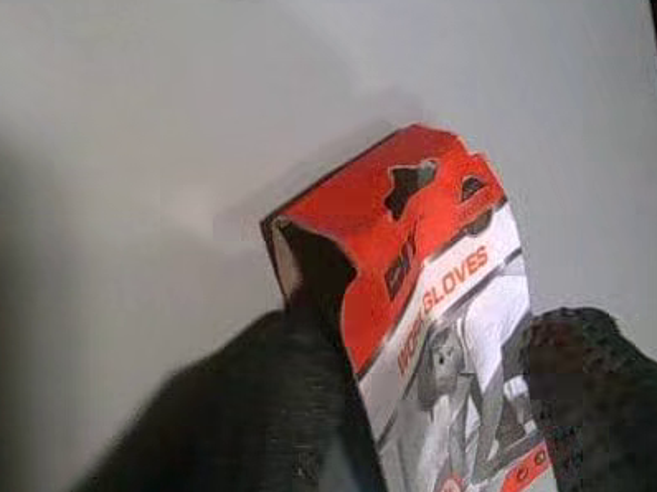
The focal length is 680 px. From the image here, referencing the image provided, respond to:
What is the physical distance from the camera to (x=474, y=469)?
0.431 ft

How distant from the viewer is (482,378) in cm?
13.5

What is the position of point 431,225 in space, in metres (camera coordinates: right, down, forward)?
(0.019, -0.004, 0.119)

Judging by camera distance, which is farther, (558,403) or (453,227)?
(453,227)

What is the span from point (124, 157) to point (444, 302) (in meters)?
0.063

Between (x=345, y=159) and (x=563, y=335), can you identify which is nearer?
(x=563, y=335)

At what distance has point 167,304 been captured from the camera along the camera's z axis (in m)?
0.090

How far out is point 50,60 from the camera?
0.080m

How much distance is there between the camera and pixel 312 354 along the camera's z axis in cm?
8.7

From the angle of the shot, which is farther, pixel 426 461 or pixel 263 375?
pixel 426 461

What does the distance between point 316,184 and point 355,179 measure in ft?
0.036

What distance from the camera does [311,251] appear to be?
95 mm

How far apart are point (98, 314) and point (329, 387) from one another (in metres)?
0.029

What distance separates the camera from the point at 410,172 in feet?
0.393

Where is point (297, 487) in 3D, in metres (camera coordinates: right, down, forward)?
(-0.003, 0.025, 0.068)

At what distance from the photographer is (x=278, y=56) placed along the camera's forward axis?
118 millimetres
